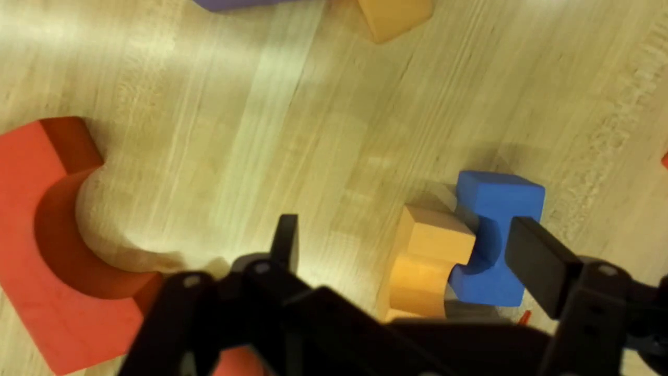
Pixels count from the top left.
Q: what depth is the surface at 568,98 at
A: 24.4 centimeters
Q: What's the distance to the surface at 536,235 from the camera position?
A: 14.0 centimeters
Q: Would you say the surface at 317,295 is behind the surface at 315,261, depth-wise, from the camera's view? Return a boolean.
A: False
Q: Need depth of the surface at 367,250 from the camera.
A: 27.1 centimeters
